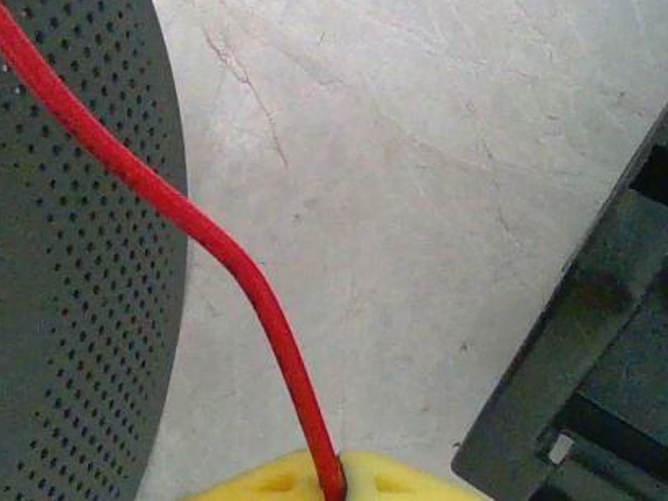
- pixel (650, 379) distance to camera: 0.144 m
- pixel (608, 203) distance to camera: 0.085 m
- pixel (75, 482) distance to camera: 0.144 m
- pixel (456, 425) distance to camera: 0.159 m
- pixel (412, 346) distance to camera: 0.164 m
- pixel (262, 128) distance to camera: 0.184 m
